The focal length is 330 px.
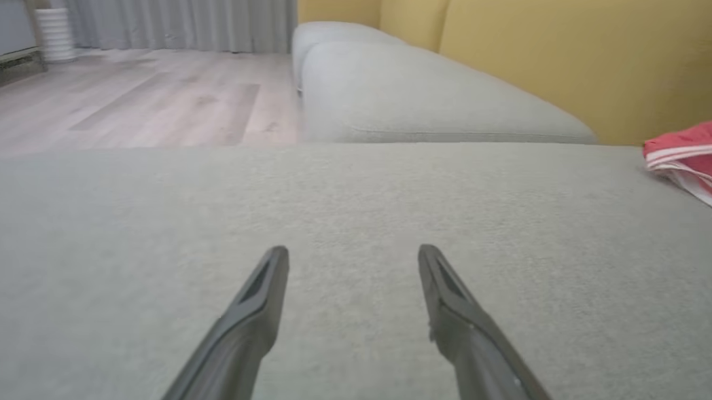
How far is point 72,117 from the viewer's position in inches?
58.83

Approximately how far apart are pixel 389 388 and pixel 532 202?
0.212 m

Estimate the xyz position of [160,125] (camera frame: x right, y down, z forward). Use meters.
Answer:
(-0.855, -0.324, 1.459)

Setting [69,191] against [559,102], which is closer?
[69,191]

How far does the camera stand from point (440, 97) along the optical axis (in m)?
0.703

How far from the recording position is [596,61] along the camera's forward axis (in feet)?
2.472

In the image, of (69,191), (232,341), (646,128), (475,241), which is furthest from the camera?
(646,128)

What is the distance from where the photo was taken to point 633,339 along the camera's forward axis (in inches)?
6.72

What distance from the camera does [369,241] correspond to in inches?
8.81

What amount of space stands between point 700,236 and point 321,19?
9.082 ft

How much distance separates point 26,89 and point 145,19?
1.626 m

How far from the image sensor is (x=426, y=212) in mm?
258

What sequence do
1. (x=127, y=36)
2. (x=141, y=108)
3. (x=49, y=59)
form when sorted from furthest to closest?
1. (x=127, y=36)
2. (x=49, y=59)
3. (x=141, y=108)

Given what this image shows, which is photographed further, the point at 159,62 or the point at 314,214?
the point at 159,62

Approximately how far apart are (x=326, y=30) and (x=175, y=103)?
88.7cm

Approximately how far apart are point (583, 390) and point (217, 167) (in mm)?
317

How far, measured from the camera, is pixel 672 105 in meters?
0.622

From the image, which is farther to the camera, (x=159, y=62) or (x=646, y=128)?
(x=159, y=62)

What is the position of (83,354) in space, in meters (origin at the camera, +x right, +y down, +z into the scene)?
(-0.127, 0.072, 0.142)

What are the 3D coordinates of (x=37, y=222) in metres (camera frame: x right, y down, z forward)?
(-0.230, 0.015, 0.227)

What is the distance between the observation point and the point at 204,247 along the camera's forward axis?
20.9cm

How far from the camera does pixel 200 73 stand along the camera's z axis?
2414 millimetres

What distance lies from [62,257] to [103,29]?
12.979 feet
